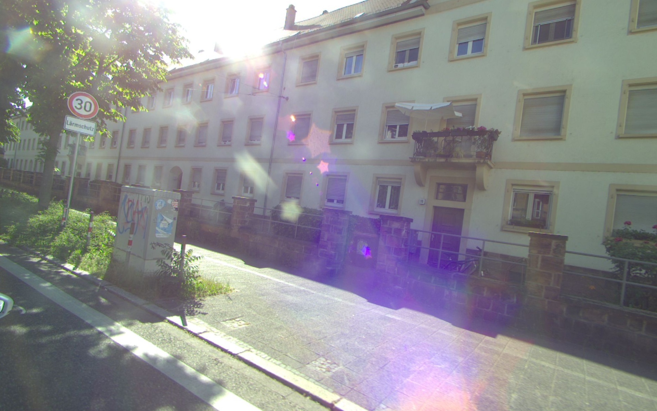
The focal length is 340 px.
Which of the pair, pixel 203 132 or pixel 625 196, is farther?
pixel 203 132

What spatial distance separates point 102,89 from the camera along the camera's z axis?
33.9 feet

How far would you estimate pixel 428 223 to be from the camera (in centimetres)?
1304

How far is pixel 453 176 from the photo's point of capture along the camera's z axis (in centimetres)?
1261

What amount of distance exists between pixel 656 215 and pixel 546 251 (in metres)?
6.64

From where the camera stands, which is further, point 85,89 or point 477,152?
point 477,152

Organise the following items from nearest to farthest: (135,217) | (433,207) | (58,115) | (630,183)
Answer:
(135,217) < (58,115) < (630,183) < (433,207)

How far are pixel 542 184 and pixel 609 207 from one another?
183 centimetres

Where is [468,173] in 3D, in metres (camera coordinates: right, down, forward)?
(5.06, -1.45, 12.34)

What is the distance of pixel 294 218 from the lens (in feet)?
32.2

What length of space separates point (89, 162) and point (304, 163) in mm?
29622

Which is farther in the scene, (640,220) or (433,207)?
(433,207)

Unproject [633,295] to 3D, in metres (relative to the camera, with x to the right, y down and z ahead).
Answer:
(6.45, 1.65, 7.17)

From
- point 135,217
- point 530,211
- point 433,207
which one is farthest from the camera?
point 433,207

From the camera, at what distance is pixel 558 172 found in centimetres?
1071

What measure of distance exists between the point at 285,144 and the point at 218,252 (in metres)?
9.64

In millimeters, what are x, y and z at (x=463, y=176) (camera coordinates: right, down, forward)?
(4912, -1356, 12469)

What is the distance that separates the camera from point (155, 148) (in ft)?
87.7

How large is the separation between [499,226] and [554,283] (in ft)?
21.1

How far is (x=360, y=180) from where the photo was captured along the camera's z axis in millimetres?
15058

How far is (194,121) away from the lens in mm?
23626

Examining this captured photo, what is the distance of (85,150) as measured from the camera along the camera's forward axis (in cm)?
3592

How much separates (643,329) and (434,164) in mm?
8519
